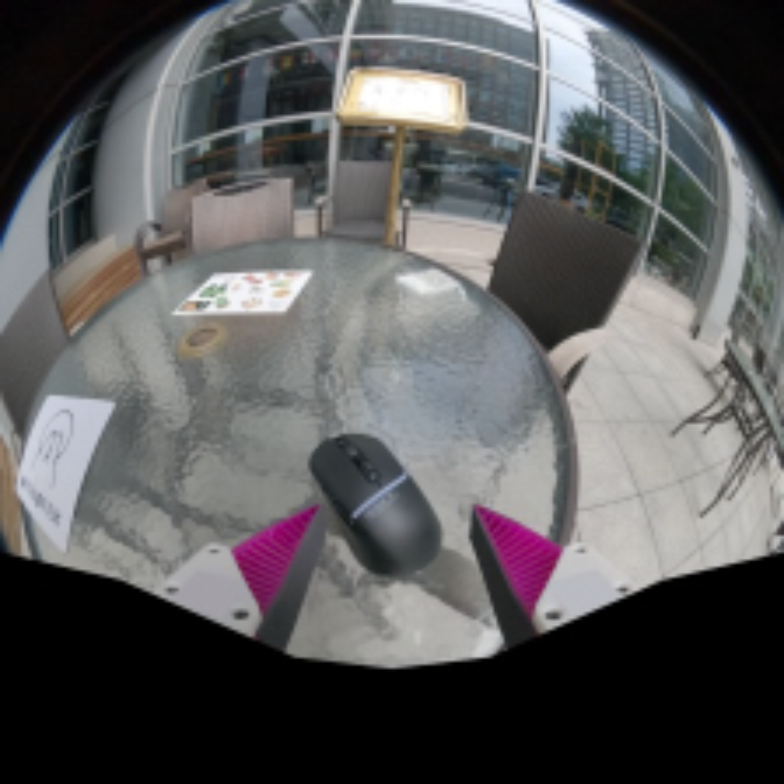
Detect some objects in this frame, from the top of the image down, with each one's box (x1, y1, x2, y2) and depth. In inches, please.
- dark wicker chair: [315, 161, 410, 248], 79.6 in
- dark wicker chair: [192, 178, 294, 256], 42.2 in
- dark wicker chair: [133, 178, 210, 273], 72.6 in
- dark wicker chair: [490, 192, 640, 354], 34.3 in
- brown ring: [178, 322, 228, 357], 13.6 in

